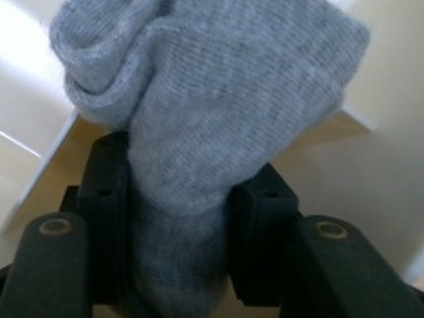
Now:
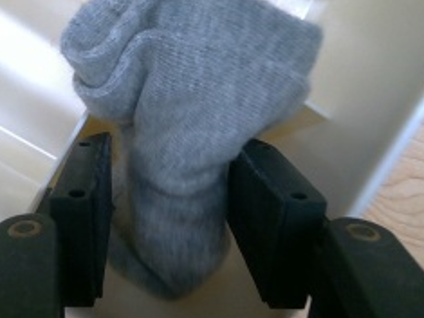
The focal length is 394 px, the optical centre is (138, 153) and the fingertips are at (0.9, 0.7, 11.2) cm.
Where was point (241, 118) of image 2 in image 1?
[272, 135]
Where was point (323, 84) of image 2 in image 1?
[363, 89]
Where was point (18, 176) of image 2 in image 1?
out of view
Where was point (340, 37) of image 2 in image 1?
[383, 29]
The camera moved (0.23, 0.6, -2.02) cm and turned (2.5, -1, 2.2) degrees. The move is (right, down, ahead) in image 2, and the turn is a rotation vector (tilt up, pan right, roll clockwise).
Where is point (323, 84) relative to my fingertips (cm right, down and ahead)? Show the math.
Same point in image 1: (363, 89)
Lens distortion: small
Corrected for the turn = (363, 89) rotated by (-2.5, 1, -2.2) degrees = (368, 97)
Shift in x = 368 - 323 = 45 px
Pixels from centre = 368 - 138 = 230 px
Depth = (focal length * move right - pixels from centre * move ahead) / shift = (394 * 0.23 - 230 * (-2.02)) / 45 = (90.62 - (-464.6)) / 45 = 555.22 / 45 = 12.3 cm
Right of the camera = (x - centre x) * depth / focal length = (323 - 138) * 12.3 / 394 = 5.8 cm
Down from the camera = (y - centre y) * depth / focal length = (84 - 153) * 12.3 / 394 = -2.2 cm
From the fingertips = (right, down, depth) - fingertips = (5.8, -2.2, 12.3) - (0.9, 0.7, 11.2) = (4.9, -2.9, 1.1) cm
Between the fingers? no
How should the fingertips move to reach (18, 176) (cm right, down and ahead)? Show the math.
Same point in image 1: out of view, so can't triangulate
Estimated depth ≈ 13.6 cm
Right of the camera = (x - centre x) * depth / focal length = (18 - 138) * 13.6 / 394 = -4.1 cm
Down from the camera = (y - centre y) * depth / focal length = (176 - 153) * 13.6 / 394 = 0.8 cm
From the fingertips = (right, down, depth) - fingertips = (-4.1, 0.8, 13.6) - (0.9, 0.7, 11.2) = (-5.0, 0.1, 2.4) cm
Between the fingers? no
